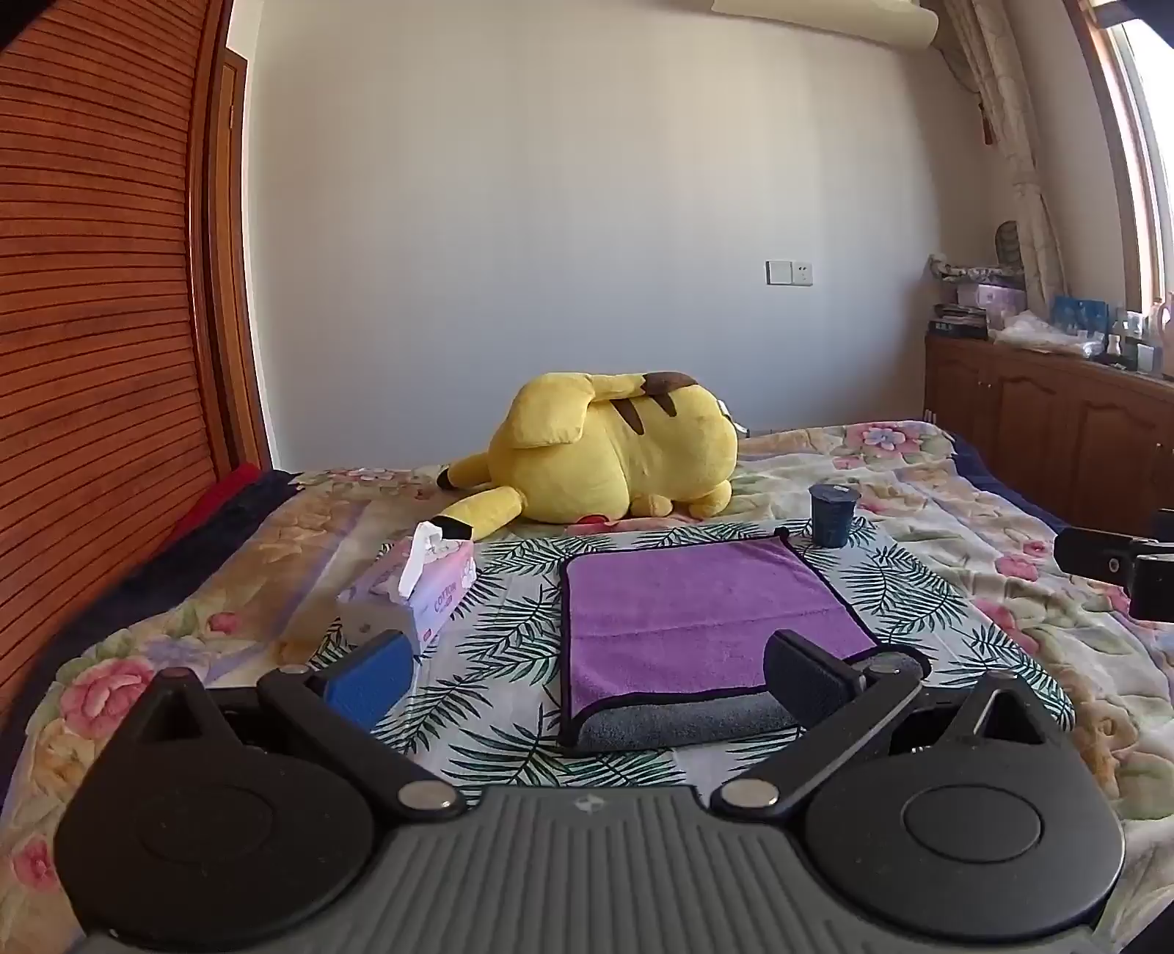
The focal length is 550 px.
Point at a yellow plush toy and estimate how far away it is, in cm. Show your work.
Pixel: (609, 459)
Edge pixels: (487, 448), (737, 448)
Size in the image = 737 - 487 = 250 px
Physical size ≈ 37.2 cm
Depth = focal length * physical size / size in the image = 550 * 37.2 / 250 = 81.8 cm
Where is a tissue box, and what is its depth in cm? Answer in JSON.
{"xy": [424, 586], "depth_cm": 48.3}
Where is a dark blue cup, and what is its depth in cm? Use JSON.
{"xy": [832, 516], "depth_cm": 61.3}
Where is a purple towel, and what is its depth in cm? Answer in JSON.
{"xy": [697, 618], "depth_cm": 49.7}
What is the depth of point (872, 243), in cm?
157.9
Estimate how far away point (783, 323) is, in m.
1.69
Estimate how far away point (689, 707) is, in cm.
36.3
